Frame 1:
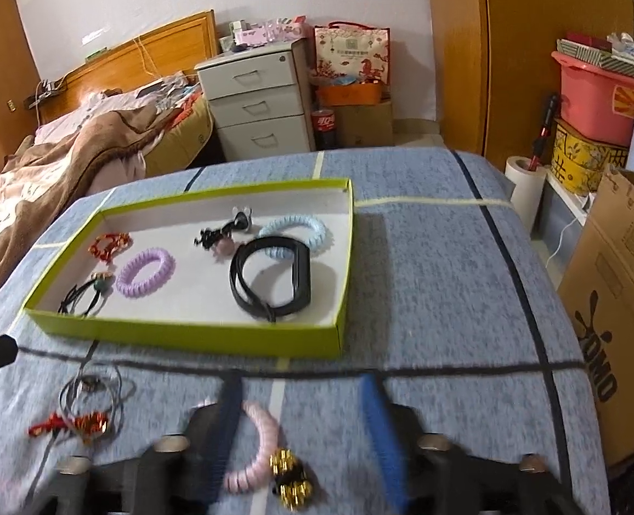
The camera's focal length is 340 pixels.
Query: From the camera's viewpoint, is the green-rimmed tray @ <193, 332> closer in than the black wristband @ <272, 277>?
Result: yep
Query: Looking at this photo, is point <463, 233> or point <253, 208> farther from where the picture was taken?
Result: point <253, 208>
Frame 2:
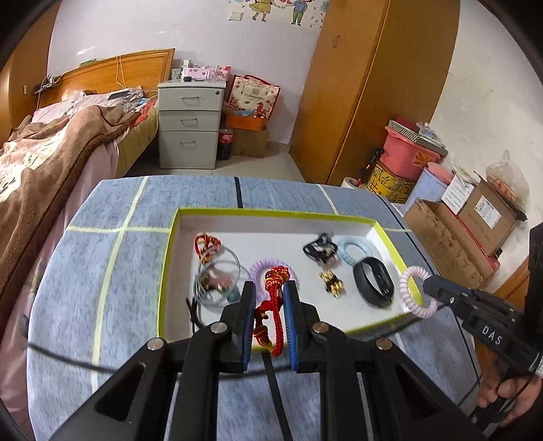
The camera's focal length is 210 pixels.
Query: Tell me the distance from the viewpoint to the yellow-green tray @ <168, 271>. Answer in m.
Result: 0.169
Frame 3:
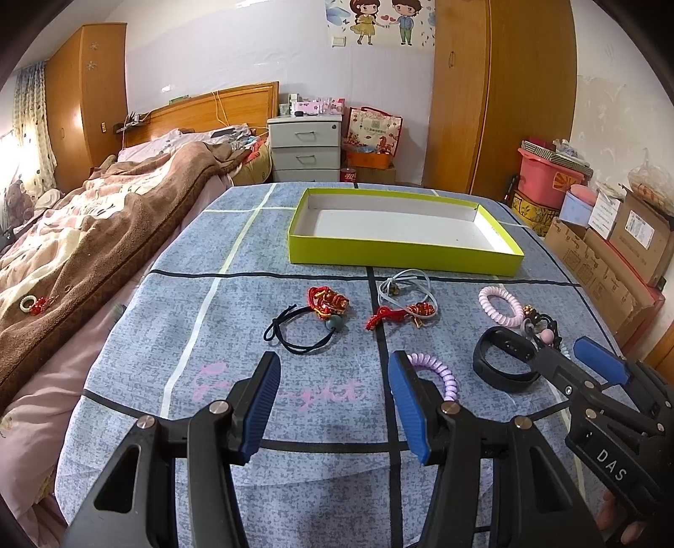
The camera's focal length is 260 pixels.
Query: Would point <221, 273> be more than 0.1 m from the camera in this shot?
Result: yep
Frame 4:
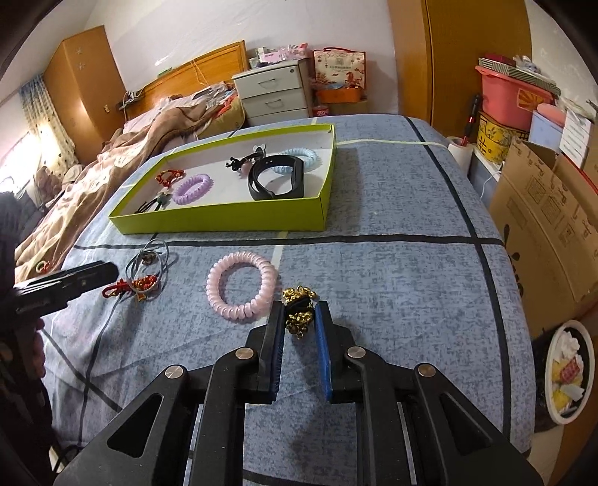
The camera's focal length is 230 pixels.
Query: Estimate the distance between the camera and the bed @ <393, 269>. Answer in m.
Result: 0.140
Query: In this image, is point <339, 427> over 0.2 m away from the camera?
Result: nope
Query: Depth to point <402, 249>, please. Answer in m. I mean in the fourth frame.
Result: 0.148
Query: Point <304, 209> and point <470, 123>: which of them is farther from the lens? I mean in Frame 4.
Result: point <470, 123>
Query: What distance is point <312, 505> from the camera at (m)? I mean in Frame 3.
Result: 0.105
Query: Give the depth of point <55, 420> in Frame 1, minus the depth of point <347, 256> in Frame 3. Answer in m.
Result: -0.108
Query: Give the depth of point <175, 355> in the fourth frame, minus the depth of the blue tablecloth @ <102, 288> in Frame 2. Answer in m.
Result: -0.026
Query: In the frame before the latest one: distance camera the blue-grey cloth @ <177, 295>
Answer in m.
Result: 0.224
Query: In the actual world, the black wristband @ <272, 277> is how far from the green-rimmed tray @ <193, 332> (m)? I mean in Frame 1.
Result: 0.076
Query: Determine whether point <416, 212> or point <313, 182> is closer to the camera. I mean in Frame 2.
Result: point <416, 212>
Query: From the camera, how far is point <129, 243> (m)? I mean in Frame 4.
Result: 0.226
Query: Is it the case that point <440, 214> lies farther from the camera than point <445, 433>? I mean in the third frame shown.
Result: yep
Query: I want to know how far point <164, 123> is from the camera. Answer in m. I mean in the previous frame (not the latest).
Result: 1.370
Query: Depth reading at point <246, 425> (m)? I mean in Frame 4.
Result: 0.096
